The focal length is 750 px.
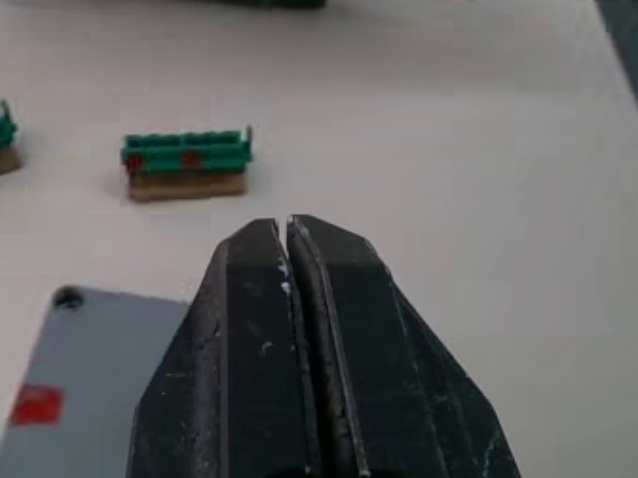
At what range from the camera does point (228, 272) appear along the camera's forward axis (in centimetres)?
7.6

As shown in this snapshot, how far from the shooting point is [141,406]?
0.224 feet

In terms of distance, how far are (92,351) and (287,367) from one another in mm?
112

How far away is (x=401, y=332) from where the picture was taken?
0.232 feet

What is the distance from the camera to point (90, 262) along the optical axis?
24.0cm

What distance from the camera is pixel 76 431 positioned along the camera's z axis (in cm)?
15.5

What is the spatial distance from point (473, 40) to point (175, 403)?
0.973 ft

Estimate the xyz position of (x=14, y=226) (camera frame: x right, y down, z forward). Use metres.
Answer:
(-0.104, -0.004, 0.244)

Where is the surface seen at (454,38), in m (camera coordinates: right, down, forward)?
(0.059, -0.088, 0.333)

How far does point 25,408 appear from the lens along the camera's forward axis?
155mm

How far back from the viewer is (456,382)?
0.07 metres

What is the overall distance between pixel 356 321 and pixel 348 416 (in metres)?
0.01

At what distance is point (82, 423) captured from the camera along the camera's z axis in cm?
15.6

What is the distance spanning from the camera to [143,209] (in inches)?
10.04

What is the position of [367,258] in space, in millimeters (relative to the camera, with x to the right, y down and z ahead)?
(5, 2, 79)

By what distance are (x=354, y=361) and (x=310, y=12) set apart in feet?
0.95

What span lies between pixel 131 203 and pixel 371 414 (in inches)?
8.16

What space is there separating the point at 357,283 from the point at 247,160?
0.626ft
